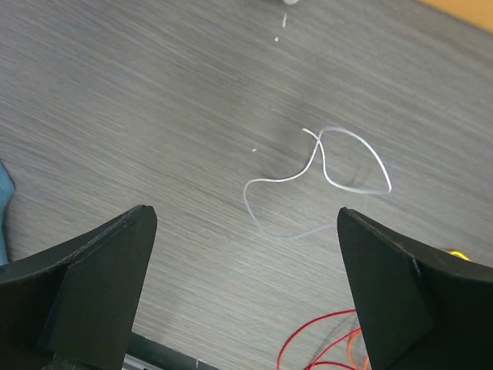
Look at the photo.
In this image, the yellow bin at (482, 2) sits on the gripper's right.
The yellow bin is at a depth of 10.0 inches.
